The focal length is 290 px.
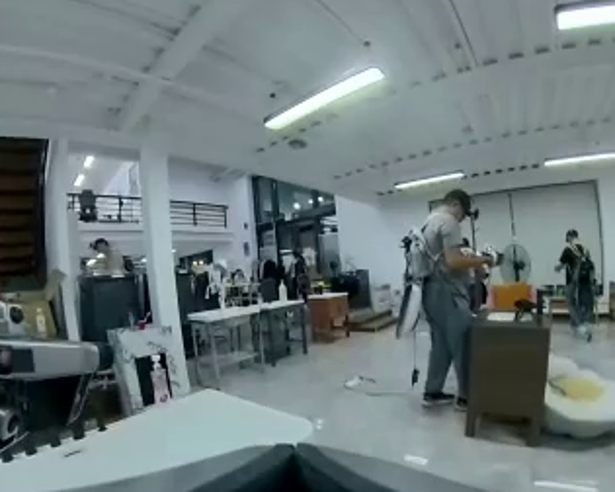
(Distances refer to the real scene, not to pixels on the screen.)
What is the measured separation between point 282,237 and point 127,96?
324.0 cm

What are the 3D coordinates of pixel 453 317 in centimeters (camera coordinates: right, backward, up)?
(104.0, -194.2, -47.4)

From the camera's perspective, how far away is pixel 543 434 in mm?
1394

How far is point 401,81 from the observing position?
271.6 cm

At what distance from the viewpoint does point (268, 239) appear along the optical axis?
16.885 feet

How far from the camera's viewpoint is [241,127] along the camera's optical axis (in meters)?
3.396

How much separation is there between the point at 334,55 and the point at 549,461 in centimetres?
319.4

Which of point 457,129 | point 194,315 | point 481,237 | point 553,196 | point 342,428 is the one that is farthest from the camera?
point 481,237

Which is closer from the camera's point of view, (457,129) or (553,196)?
(457,129)

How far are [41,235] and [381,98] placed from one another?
4.153m

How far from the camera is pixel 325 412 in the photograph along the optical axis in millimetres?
2149

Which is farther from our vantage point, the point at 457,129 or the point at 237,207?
the point at 237,207

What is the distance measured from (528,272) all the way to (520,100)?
320.9 centimetres

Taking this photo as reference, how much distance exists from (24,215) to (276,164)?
3.356 metres

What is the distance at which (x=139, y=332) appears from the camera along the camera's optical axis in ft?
6.961

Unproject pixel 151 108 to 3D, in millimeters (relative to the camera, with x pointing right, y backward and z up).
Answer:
(-1500, -2661, 1406)

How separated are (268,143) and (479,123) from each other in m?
2.734

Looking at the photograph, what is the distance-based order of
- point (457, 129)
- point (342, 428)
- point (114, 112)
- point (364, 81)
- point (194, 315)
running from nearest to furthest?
point (342, 428)
point (364, 81)
point (114, 112)
point (194, 315)
point (457, 129)

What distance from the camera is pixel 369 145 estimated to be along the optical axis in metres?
4.232

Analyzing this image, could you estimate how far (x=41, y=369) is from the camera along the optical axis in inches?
6.46

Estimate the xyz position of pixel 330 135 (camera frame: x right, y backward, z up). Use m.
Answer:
(0.307, -3.844, 1.437)

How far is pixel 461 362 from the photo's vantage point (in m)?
1.885
